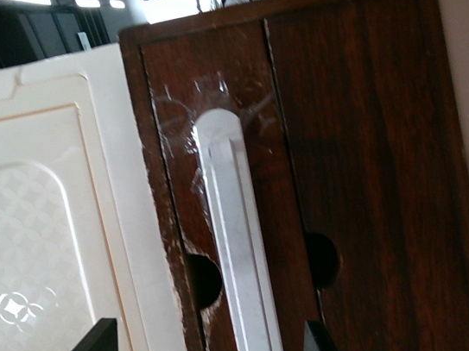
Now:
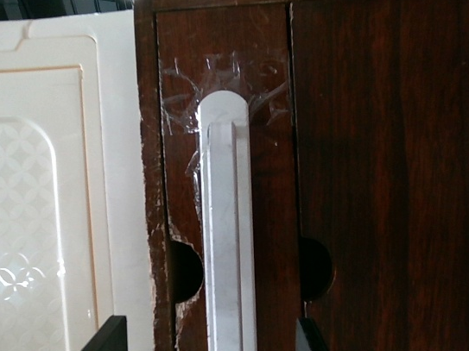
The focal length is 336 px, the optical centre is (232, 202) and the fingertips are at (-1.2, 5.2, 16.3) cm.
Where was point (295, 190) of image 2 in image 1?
[294, 190]
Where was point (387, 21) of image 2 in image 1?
[355, 24]
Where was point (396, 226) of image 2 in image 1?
[390, 210]
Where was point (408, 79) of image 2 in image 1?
[381, 75]
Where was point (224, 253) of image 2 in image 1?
[241, 260]
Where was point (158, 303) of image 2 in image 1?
[184, 313]
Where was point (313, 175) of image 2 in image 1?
[309, 175]
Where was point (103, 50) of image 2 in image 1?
[95, 86]
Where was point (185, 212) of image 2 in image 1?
[196, 226]
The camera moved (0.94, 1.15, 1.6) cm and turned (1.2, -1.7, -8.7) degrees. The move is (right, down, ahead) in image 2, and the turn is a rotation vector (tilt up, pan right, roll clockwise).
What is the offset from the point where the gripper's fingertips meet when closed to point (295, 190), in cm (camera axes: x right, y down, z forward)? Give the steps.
In image 1: (294, 190)
Lens distortion: small, but there's too little parallax to triangulate reliably
Depth by eye ≈ 20.5 cm
Right of the camera = (x - centre x) × depth / focal length = (295 - 232) × 20.5 / 336 = 3.8 cm
Down from the camera = (y - centre y) × depth / focal length = (190 - 202) × 20.5 / 336 = -0.7 cm
Offset = (right, down, depth) - fingertips = (3.8, -0.7, 20.5) - (-1.2, 5.2, 16.3) = (5.0, -5.9, 4.2) cm
Is that point where the fingertips would close? no
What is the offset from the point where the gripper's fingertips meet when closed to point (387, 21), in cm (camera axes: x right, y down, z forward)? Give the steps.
In image 1: (355, 24)
Lens distortion: small
With the camera's turn undone = (355, 24) rotated by (-1.2, 1.7, 8.7) degrees = (390, 52)
Parallax in y = 52 - 21 = 31 px
Pixels from centre = 52 - 202 = -150 px
Depth = (focal length × move down - pixels from centre × move ahead) / parallax = (336 × 1.15 - (-150) × 1.6) / 31 = (386.4 - (-240)) / 31 = 626.4 / 31 = 20.2 cm
Right of the camera = (x - centre x) × depth / focal length = (387 - 232) × 20.2 / 336 = 9.3 cm
Down from the camera = (y - centre y) × depth / focal length = (21 - 202) × 20.2 / 336 = -10.9 cm
Offset = (right, down, depth) - fingertips = (9.3, -10.9, 20.2) - (-1.2, 5.2, 16.3) = (10.5, -16.1, 3.9) cm
Is that point where the fingertips would close? no
